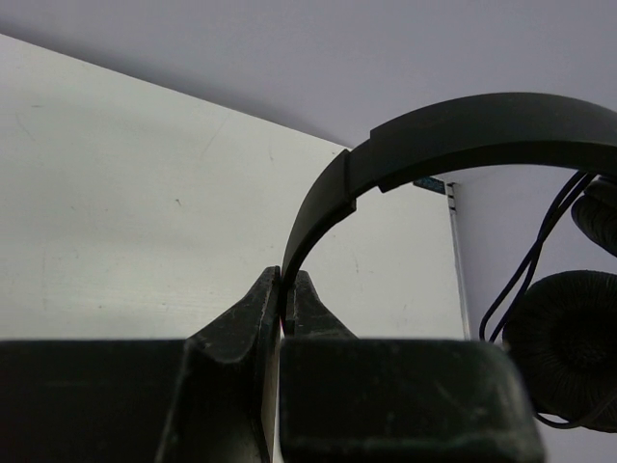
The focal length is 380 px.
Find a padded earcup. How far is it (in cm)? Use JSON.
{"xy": [560, 333], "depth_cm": 16.4}
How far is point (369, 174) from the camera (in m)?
0.09
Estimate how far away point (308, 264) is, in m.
0.60
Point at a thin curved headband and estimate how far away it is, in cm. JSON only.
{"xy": [496, 129], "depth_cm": 7.9}
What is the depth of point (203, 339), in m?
0.08
